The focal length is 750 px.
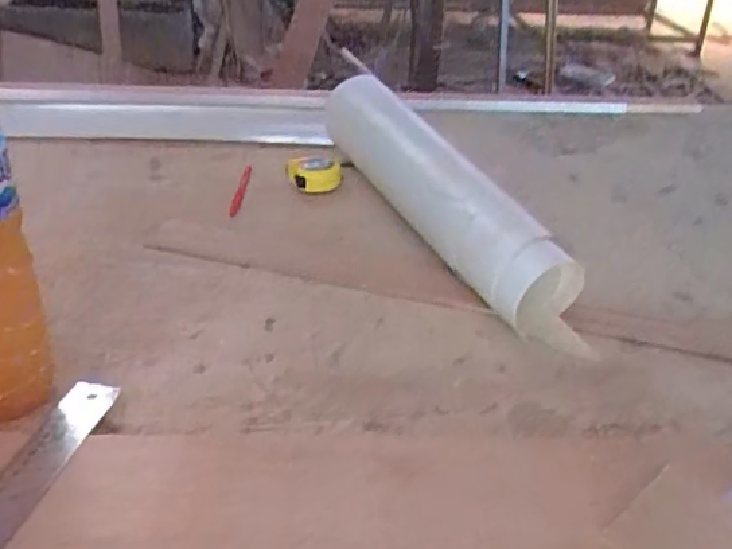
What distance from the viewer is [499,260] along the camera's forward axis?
737 mm

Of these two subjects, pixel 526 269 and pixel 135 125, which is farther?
pixel 135 125

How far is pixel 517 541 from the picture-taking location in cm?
50.7

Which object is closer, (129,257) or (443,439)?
(443,439)

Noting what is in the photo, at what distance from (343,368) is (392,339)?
0.061 meters

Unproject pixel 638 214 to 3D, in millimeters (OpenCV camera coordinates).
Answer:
(352, -77, 966)

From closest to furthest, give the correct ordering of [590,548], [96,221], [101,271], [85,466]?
[590,548] → [85,466] → [101,271] → [96,221]

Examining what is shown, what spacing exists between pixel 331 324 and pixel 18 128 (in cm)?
77.7

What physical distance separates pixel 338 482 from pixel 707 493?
26.2 centimetres

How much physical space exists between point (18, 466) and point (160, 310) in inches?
9.05

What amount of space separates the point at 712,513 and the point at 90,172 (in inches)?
32.17

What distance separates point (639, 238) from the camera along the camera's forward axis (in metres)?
0.914

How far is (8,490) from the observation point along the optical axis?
1.768ft

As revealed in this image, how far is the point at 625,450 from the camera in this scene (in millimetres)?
599

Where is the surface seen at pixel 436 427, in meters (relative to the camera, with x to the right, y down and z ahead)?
(0.059, 0.128, 0.626)

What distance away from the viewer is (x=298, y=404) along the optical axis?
0.638 meters

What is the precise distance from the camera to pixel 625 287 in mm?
811

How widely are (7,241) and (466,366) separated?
0.400m

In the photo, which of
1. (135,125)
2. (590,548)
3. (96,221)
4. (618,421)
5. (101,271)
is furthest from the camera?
(135,125)

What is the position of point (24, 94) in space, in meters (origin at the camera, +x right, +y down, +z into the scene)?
(-0.545, -0.287, 1.195)

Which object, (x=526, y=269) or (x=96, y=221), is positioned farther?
(x=96, y=221)

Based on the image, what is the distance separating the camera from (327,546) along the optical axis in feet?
1.628

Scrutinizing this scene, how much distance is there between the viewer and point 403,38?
2.848m
